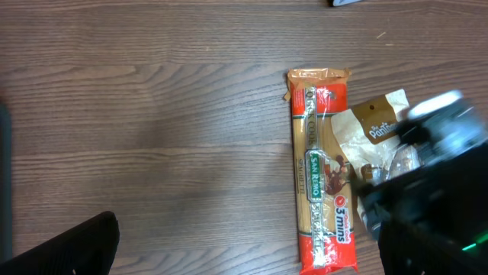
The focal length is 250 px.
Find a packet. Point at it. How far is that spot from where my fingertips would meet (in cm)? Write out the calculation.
Where the fingertips would meet: pixel (243, 226), depth ≈ 9.5 cm
Packet: pixel (317, 88), depth ≈ 37.0 cm
Ahead = object depth − fingertip depth = 37.0 − 9.5 = 27.5 cm
Right of the fingertips ≈ 10.9 cm
Down from the fingertips ≈ -10.9 cm
Straight-line distance = √(ahead² + right² + down²) = √(27.5² + 10.9² + (-10.9)²) = 31.5 cm
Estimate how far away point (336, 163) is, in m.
0.373
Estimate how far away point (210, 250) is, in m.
0.387
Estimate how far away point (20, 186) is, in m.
0.352
